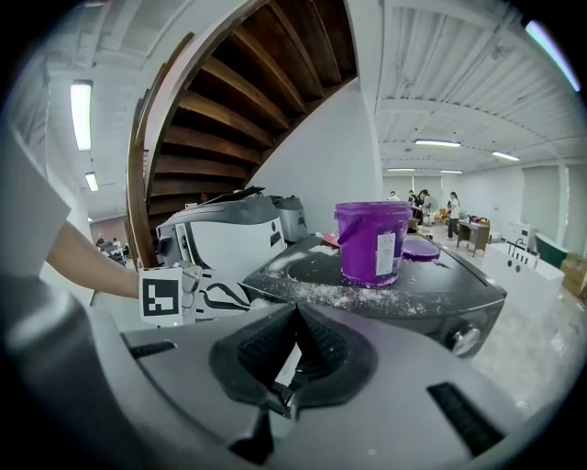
how far is the spot at column 329, row 300 from the spot at column 172, row 177 in real life
I need it in meters. Return JSON. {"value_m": 1.65}
From the camera's point of view, is the spot at column 218, row 163 or the spot at column 392, row 287 farther away? Return JSON. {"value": "spot at column 218, row 163"}
When you look at this photo, can you tell me which of the two, the spot at column 277, row 184 or the spot at column 329, row 300, is positioned farther away from the camera that took it? Return JSON. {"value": "spot at column 277, row 184"}
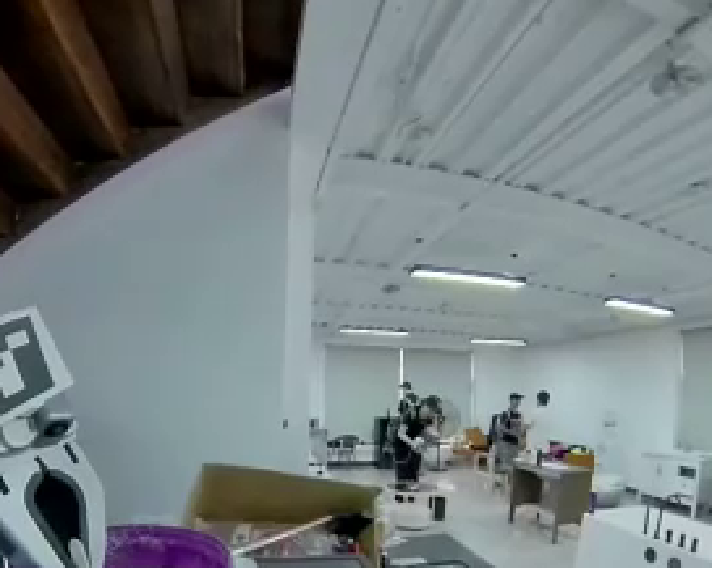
how far is the spot at column 537, row 124 from the spot at column 524, row 485 in real life
I need it in meters. Return JSON. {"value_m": 3.80}
From the camera's point of view, is the spot at column 537, row 124 or the spot at column 226, row 336 farther away? Return JSON. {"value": "spot at column 537, row 124"}
When you look at this photo, can you tell me which of the two, the spot at column 524, row 485 or the spot at column 221, row 116, is positioned farther away from the camera that took it? Return JSON. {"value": "spot at column 524, row 485"}
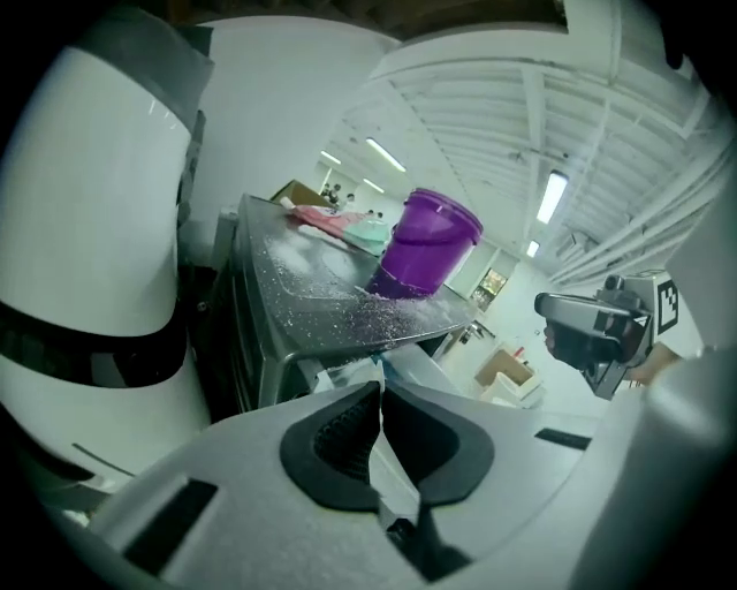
how far is the spot at column 524, row 204 from the spot at column 285, row 371 in real life
I need it in meters. Return JSON. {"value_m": 3.79}
From the camera's point of view, is the spot at column 524, row 204 or the spot at column 502, row 203 farther away? Return JSON. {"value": "spot at column 502, row 203"}
When you look at this photo, can you tell me which of the two, the spot at column 430, row 172 or the spot at column 413, row 271, is positioned farther away from the camera that took it? Return JSON. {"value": "spot at column 430, row 172"}
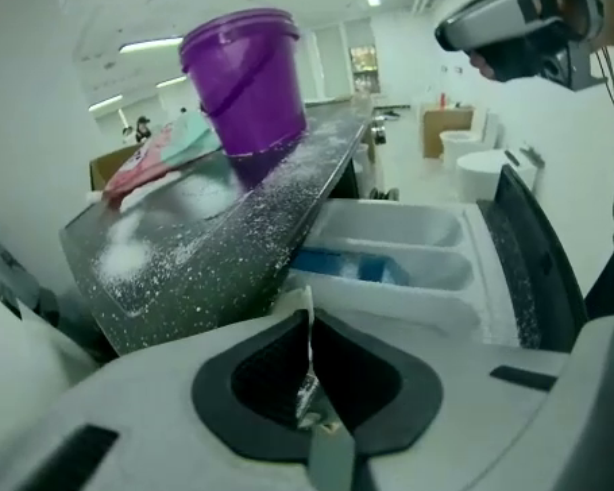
how far is the spot at column 419, row 296 from the spot at column 408, row 39 in real life
I need it in meters. Return JSON. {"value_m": 5.52}
From the camera's point of view, is the spot at column 419, row 296 or the spot at column 416, row 177 farther away? Return JSON. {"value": "spot at column 416, row 177"}
When you look at this photo, can you tell me which of the two, the spot at column 436, row 134 or the spot at column 408, row 39, is positioned farther away from the camera that took it? Return JSON. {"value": "spot at column 408, row 39"}
